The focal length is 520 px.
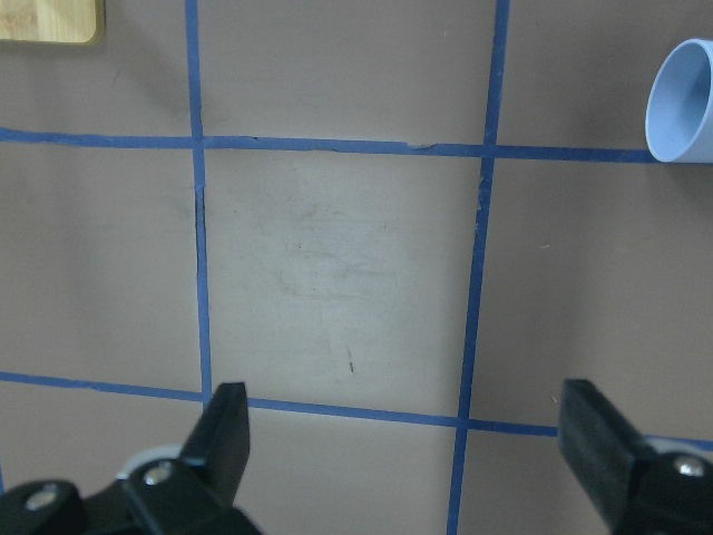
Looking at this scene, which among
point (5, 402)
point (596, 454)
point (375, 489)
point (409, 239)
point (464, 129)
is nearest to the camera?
point (596, 454)

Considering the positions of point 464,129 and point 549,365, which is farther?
point 549,365

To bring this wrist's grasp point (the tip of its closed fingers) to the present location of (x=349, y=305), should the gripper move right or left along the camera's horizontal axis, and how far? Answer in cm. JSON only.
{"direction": "left", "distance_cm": 2.6}

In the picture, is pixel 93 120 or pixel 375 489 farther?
pixel 375 489

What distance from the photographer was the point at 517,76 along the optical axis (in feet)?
1.283

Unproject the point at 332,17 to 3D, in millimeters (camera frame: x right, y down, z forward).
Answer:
(-25, -190, 398)

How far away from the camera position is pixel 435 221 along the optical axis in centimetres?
42.7

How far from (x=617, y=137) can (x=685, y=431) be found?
10.10 inches

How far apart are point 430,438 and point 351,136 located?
0.277m

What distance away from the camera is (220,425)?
120mm

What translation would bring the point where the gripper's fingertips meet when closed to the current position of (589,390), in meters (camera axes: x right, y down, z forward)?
(0.046, -0.006, -0.025)

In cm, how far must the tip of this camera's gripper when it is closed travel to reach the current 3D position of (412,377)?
31.2

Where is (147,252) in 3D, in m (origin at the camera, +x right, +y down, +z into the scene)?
(-0.196, -0.012, 0.468)

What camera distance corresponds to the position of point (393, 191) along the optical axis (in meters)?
0.425

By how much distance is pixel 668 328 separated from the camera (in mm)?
422

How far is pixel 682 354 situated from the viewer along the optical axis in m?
0.426

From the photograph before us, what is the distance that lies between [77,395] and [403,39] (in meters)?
0.452

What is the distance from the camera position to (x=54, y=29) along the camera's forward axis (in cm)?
42.1

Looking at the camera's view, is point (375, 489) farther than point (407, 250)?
Yes

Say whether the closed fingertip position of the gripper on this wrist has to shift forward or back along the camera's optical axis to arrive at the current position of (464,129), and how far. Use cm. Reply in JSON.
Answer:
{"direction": "forward", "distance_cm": 24.7}

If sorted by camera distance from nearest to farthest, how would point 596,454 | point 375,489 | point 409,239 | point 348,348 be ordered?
point 596,454
point 409,239
point 348,348
point 375,489

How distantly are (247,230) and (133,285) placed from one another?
12.5cm

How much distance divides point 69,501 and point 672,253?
0.433m

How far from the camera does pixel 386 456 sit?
487mm

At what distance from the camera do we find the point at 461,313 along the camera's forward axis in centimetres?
44.3

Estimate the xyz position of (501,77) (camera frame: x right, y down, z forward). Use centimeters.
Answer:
(10.3, -14.2, 39.3)

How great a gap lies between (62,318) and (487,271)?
39.8 centimetres
